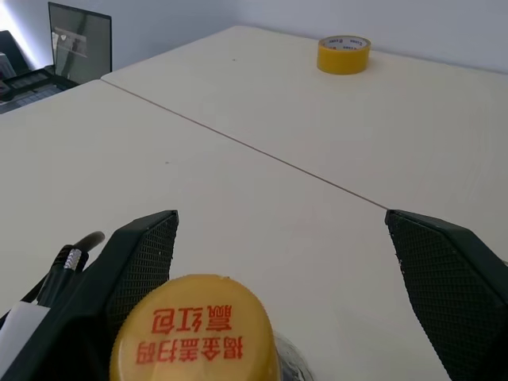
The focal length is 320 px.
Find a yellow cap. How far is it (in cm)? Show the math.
Location: (194, 333)
Edge pixels: (121, 327), (271, 327)
Span in pixels = 271 - 121 = 150 px
Physical span ~ 2.9 cm
Depth = focal length * physical span / span in pixels = 320 * 2.9 / 150 = 6.2 cm
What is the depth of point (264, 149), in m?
0.367
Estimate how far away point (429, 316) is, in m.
0.078
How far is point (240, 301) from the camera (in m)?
0.061
